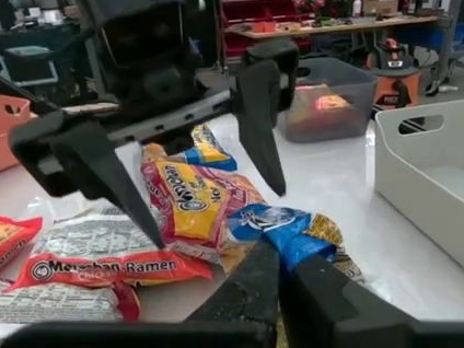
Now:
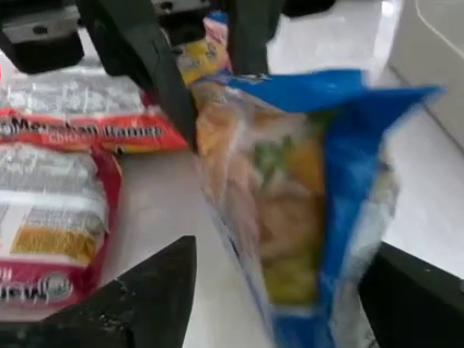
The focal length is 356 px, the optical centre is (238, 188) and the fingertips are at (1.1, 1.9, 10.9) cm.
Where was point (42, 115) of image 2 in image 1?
[74, 257]
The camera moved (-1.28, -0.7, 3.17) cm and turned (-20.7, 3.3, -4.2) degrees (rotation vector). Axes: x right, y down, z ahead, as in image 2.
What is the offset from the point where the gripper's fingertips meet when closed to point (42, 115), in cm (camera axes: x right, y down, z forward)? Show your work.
In image 1: (74, 257)
Lens distortion: small
With the camera's turn undone = (74, 257) rotated by (20.7, -3.3, 4.2) degrees = (48, 114)
Disparity in x = 48 - 42 = 6 px, too small to triangulate
Estimated depth ≈ 22.4 cm
Right of the camera ≈ -12.5 cm
Down from the camera ≈ -4.6 cm
Offset = (right, down, depth) - fingertips = (-12.5, -4.6, 22.4) - (1.1, 1.9, 10.9) = (-13.6, -6.5, 11.5) cm
Would closing now pinch that exact spot? no
